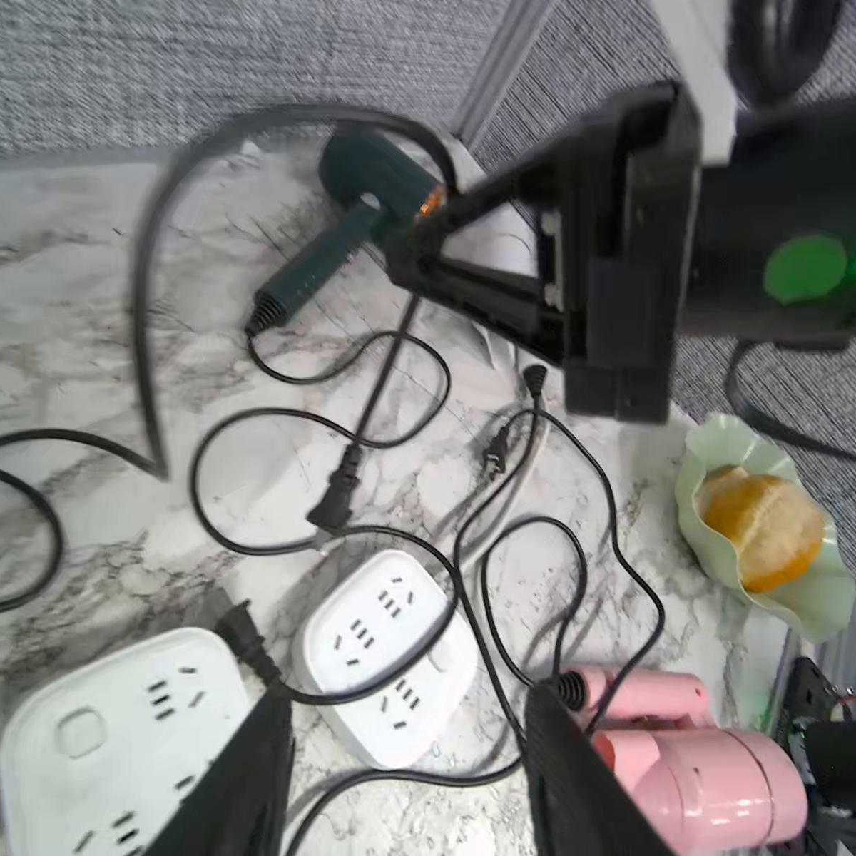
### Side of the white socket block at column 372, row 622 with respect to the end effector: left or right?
Left

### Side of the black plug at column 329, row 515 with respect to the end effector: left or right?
Left

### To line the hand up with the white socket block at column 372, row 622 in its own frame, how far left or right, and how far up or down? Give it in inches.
0.6 in to the left; 5.1 in down

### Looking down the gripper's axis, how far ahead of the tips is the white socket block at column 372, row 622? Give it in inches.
5.6 in

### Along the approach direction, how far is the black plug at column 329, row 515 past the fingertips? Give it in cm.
21.1 cm

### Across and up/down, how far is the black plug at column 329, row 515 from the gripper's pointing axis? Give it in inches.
1.9 in to the left; 4.2 in down

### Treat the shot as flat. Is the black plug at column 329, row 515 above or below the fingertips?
Above

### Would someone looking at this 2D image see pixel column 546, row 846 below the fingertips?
Yes

